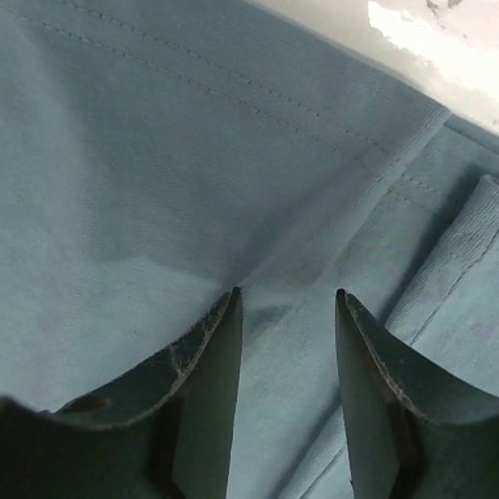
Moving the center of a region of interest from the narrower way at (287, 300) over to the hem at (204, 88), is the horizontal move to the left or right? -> left
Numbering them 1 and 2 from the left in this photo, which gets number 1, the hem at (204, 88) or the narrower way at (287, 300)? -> the hem
